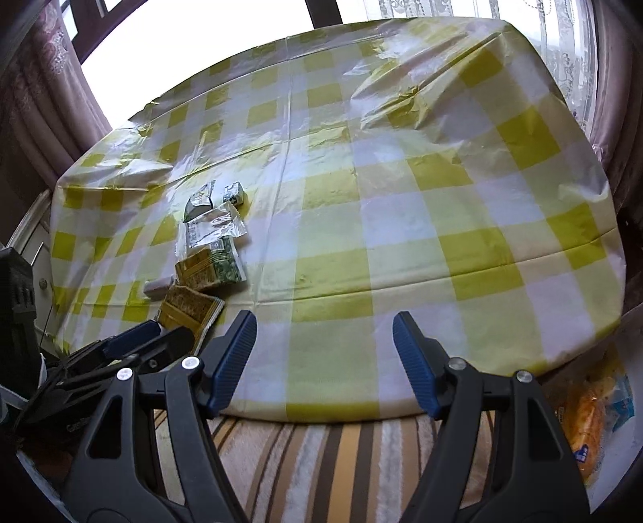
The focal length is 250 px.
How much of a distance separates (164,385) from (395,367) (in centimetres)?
12.0

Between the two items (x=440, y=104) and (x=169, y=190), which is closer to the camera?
(x=440, y=104)

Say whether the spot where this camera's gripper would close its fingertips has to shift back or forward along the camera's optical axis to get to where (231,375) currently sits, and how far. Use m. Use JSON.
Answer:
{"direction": "back", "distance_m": 0.051}

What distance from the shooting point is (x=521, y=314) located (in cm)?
12.1

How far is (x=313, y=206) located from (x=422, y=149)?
0.138 meters

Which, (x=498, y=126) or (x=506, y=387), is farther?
(x=498, y=126)

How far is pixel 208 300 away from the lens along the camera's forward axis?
0.587ft

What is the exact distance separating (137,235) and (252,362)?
313 millimetres

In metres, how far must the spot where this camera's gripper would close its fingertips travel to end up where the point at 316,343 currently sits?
0.033

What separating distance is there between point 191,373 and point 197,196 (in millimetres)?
246

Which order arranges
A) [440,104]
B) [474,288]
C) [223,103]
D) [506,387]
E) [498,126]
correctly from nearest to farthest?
1. [506,387]
2. [474,288]
3. [498,126]
4. [440,104]
5. [223,103]

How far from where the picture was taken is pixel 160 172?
39.9cm

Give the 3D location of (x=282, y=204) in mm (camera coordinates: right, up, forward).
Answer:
(-42, 47, 247)

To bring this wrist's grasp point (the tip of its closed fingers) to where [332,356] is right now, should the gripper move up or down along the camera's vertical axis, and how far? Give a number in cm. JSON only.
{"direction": "down", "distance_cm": 2.9}

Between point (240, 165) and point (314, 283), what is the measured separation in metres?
0.237

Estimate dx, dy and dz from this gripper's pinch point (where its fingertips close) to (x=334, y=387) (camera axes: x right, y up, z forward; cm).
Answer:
(0.5, -4.4, 0.2)

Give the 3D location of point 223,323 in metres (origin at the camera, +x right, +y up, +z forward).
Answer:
(-0.079, -0.056, 0.177)

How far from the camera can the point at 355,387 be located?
0.129 m

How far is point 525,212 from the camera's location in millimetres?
162

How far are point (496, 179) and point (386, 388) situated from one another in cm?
20.7

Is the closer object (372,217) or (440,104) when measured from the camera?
(372,217)

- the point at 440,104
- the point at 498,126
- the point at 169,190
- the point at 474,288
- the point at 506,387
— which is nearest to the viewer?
the point at 506,387

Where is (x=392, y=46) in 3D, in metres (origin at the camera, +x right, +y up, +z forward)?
(0.121, 0.365, 0.318)

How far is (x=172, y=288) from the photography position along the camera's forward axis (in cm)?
17.5

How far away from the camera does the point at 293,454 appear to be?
0.104 m

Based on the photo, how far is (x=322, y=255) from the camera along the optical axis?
0.195m

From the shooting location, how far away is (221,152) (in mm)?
366
